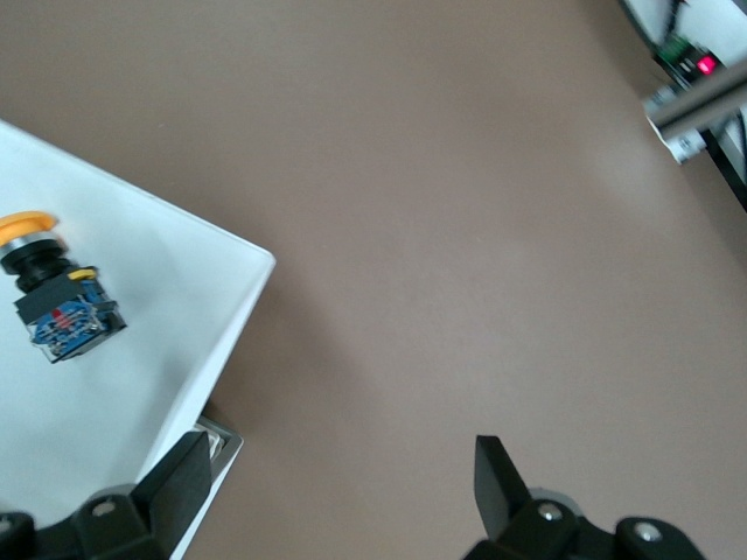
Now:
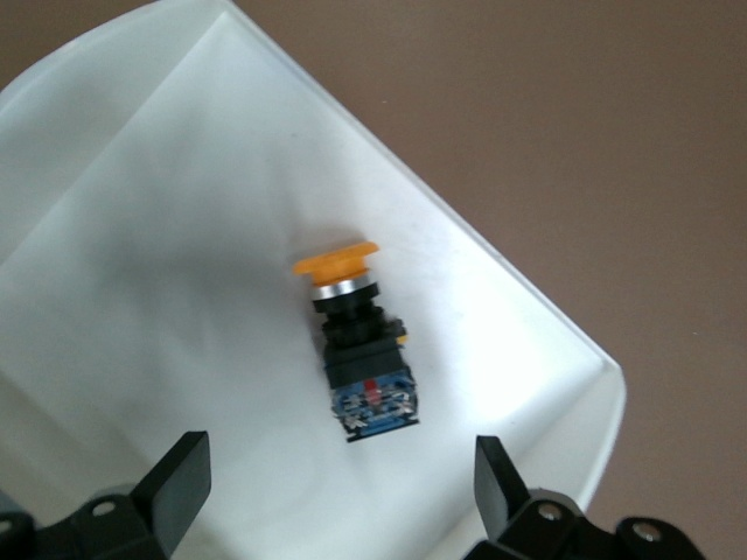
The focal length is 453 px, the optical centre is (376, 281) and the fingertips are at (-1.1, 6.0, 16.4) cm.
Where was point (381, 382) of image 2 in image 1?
[64, 308]
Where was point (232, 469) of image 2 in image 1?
out of view
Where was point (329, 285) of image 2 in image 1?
[3, 246]
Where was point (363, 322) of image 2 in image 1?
[39, 268]
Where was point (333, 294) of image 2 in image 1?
[6, 252]
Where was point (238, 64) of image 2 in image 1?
out of view
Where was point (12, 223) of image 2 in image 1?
out of view
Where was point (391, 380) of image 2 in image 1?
[72, 306]
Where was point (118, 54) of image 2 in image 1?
out of view
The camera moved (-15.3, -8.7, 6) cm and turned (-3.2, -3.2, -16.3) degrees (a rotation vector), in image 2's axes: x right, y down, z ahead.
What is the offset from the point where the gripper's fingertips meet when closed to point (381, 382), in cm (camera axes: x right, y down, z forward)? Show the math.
Same point in image 1: (64, 308)
Lens distortion: small
Without the rotation = (64, 308) rotated by (3.2, 3.2, 16.3) degrees = (107, 200)
Disparity in x = 107 - 381 = -274 px
Pixels from centre = 107 - 376 = -269 px
Depth = (focal length · move right - pixels from centre · move ahead) / disparity = (453 · (-15.3) - (-269) · 6) / (-274) = (-6930.9 - (-1614)) / (-274) = -5316.9 / (-274) = 19.4 cm
Right of the camera = (x - centre x) · depth / focal length = (381 - 376) · 19.4 / 453 = 0.2 cm
Down from the camera = (y - centre y) · depth / focal length = (382 - 281) · 19.4 / 453 = 4.3 cm
From the fingertips = (right, down, depth) - fingertips = (0.2, 4.3, 19.4) - (-1.1, 6.0, 16.4) = (1.3, -1.7, 3.0) cm
Is that point where the fingertips would close? no
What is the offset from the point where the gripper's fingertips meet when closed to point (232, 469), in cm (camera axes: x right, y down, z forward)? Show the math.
Same point in image 1: out of view, so can't triangulate
Estimated depth ≈ 22.2 cm
Right of the camera = (x - centre x) · depth / focal length = (232 - 376) · 22.2 / 453 = -7.1 cm
Down from the camera = (y - centre y) · depth / focal length = (469 - 281) · 22.2 / 453 = 9.2 cm
From the fingertips = (right, down, depth) - fingertips = (-7.1, 9.2, 22.2) - (-1.1, 6.0, 16.4) = (-6.0, 3.2, 5.8) cm
Is that point where the fingertips would close? no
